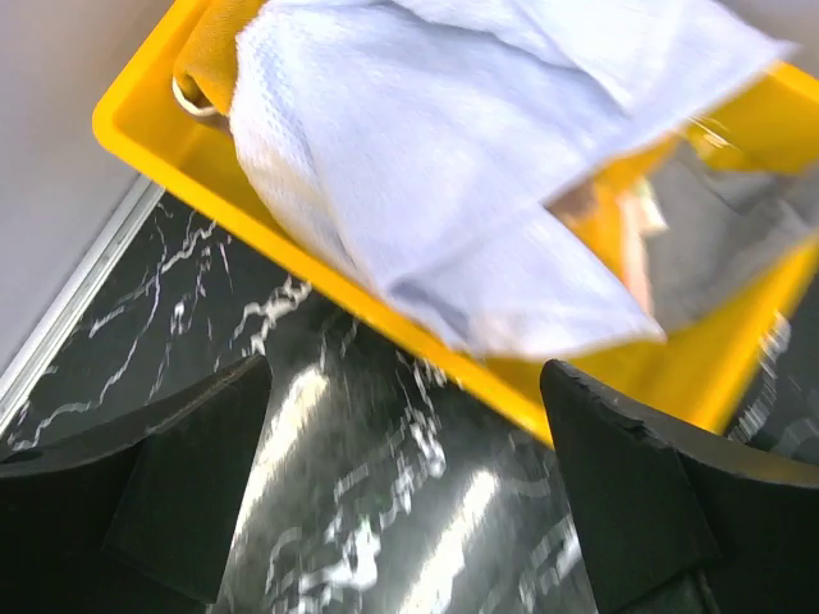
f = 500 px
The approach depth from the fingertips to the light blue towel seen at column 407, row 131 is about 0.165 m.
